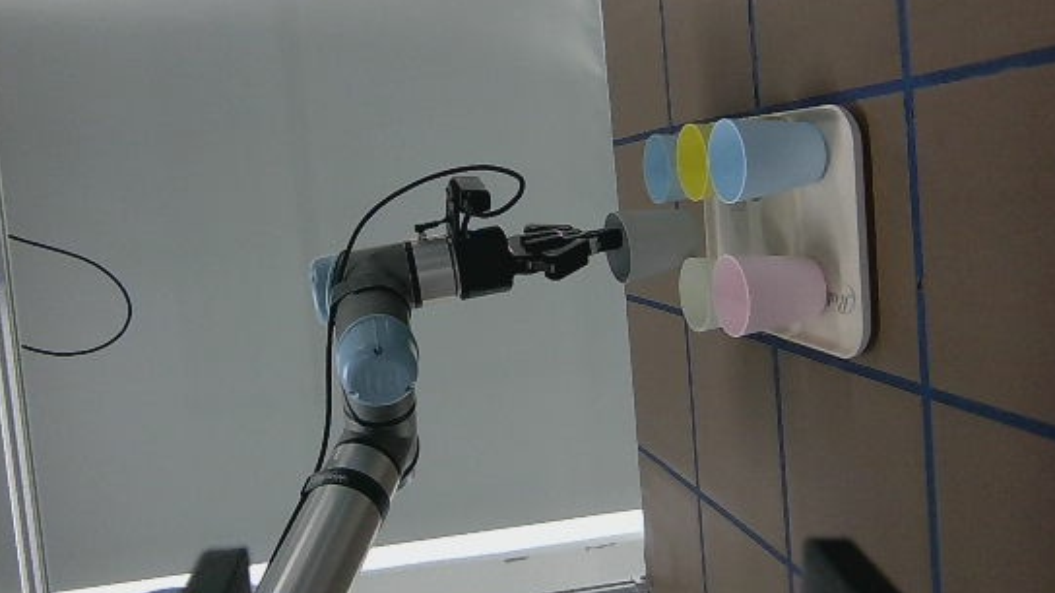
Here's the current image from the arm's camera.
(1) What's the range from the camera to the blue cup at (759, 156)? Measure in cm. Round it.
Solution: 79 cm.
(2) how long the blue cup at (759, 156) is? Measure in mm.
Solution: 99 mm.
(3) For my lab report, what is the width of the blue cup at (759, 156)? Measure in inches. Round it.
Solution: 3 in.
